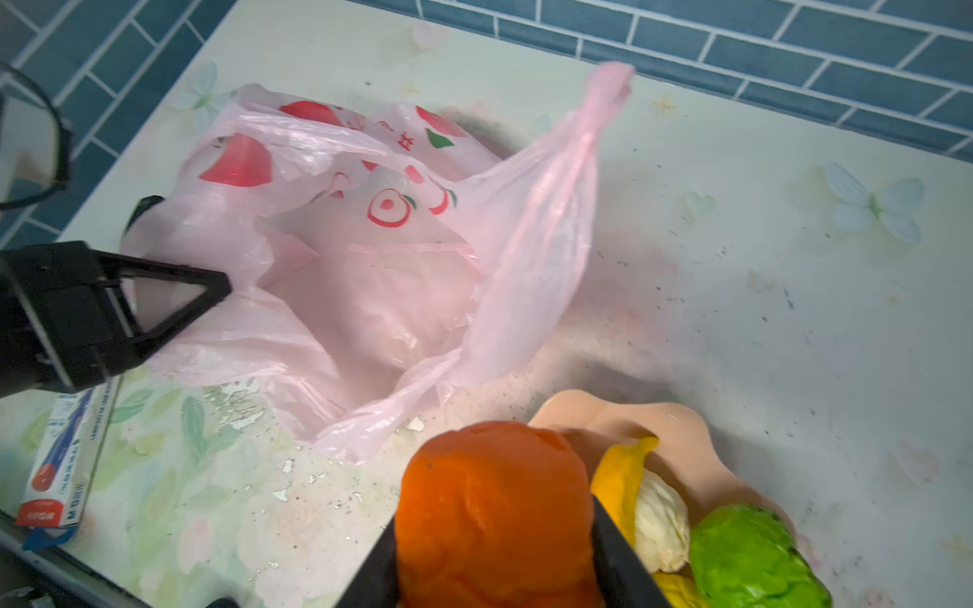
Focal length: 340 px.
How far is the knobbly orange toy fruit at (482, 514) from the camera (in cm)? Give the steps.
Actual size ~ 4.3 cm
Edges: (396, 514), (593, 514)
Apparent size = 593 - 396 = 197 px
Distance from the camera = focal length * actual size / apparent size = 340 * 4.3 / 197 = 7.4 cm
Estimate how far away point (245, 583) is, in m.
0.315
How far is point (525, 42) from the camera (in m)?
0.499
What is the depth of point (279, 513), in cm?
33.0
